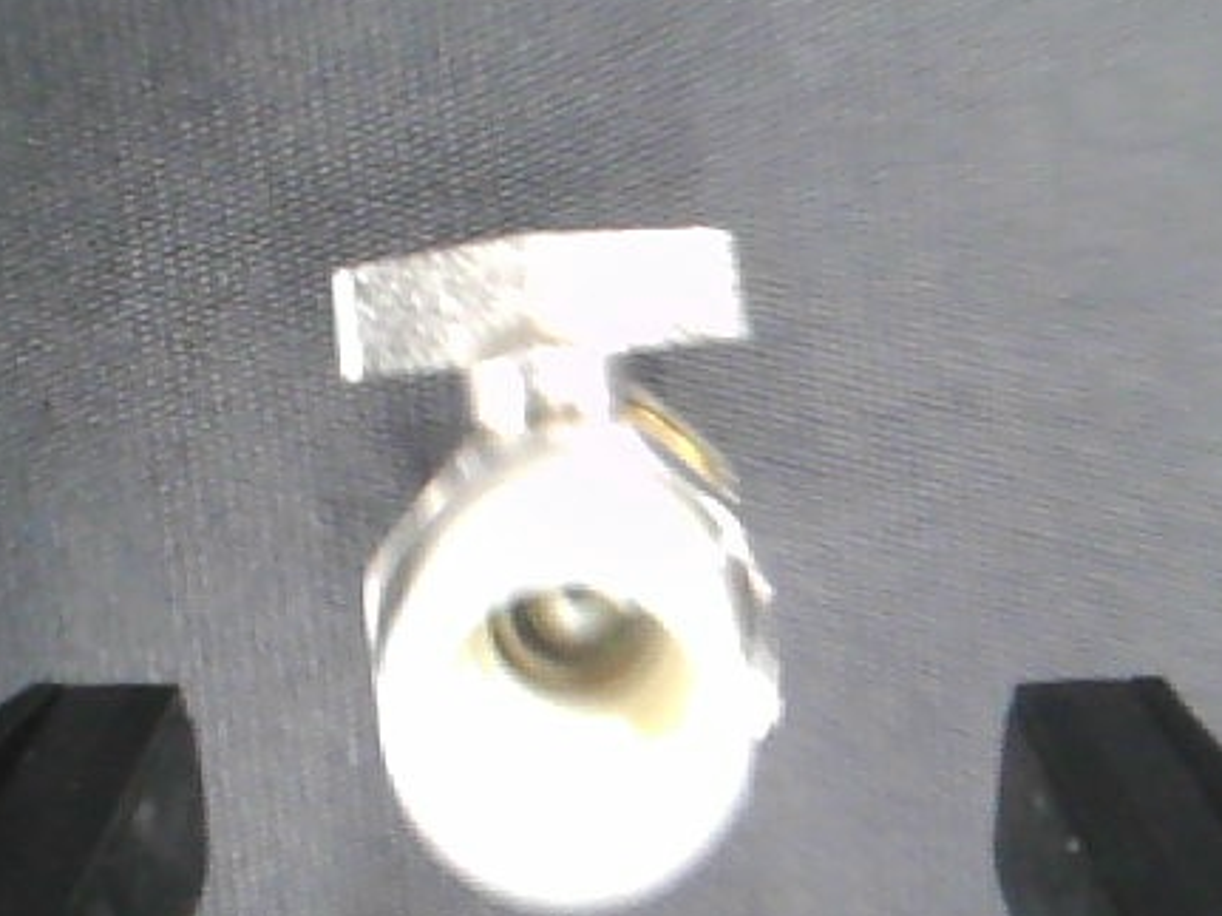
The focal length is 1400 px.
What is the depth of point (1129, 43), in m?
0.200
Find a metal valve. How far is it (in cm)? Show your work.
Location: (520, 639)
Edges: (533, 236), (600, 908)
Size in the image = √((600 − 533)² + (908 − 236)²) = 675 px
True size ≈ 7.5 cm
Distance from the camera = focal length × true size / size in the image = 1400 × 7.5 / 675 = 15.6 cm
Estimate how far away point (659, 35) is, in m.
0.200
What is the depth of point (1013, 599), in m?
0.211
